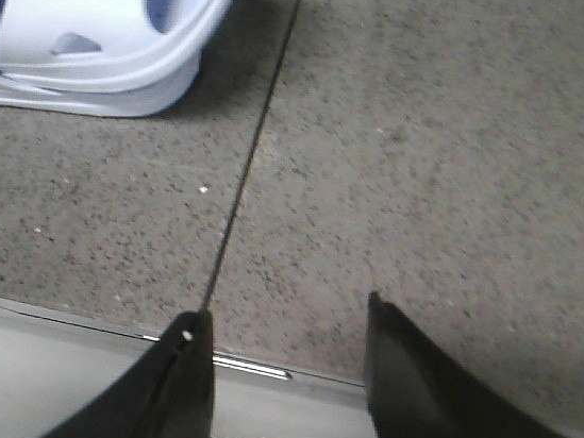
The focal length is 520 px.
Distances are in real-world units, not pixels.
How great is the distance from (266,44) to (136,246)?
0.520 feet

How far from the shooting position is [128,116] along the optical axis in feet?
1.10

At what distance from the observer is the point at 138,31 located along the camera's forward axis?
266 mm

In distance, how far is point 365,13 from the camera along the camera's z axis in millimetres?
351

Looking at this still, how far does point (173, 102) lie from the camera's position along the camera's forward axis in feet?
1.11

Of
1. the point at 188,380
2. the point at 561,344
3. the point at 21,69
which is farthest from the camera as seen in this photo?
the point at 21,69

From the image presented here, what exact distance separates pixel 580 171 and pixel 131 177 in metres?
0.26

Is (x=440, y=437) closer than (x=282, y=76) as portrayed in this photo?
Yes

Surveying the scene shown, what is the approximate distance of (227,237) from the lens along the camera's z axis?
303 mm

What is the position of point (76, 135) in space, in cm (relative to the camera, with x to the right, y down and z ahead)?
(-14.0, -5.4, 33.6)

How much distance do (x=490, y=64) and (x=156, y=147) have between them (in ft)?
0.71

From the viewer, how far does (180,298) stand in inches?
11.51

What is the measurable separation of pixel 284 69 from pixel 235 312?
0.16 metres

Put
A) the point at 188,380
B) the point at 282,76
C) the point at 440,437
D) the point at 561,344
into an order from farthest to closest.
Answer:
the point at 282,76 → the point at 561,344 → the point at 188,380 → the point at 440,437

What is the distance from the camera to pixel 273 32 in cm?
35.2

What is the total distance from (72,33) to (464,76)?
0.756ft

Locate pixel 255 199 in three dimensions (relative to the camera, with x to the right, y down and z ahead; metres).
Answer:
(-0.022, -0.012, 0.310)

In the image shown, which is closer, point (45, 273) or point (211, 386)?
point (211, 386)

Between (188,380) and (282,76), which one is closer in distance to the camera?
(188,380)

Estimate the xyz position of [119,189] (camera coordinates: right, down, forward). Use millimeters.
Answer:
(-106, -18, 320)

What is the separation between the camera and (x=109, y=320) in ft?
0.96

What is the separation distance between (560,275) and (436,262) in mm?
62

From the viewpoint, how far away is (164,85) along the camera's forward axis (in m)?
0.32
